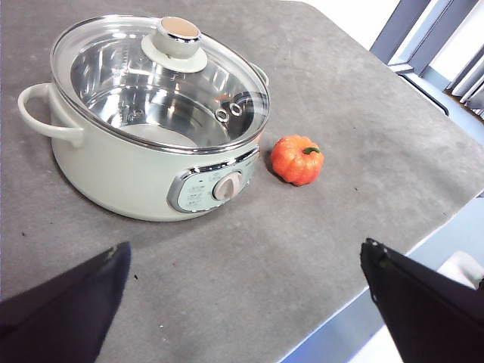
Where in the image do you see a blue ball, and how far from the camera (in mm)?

The camera can't see the blue ball from here.

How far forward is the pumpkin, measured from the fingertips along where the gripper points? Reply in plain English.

The approach depth from the fingertips to the pumpkin is about 379 mm.

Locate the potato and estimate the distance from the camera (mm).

The camera can't see the potato from here.

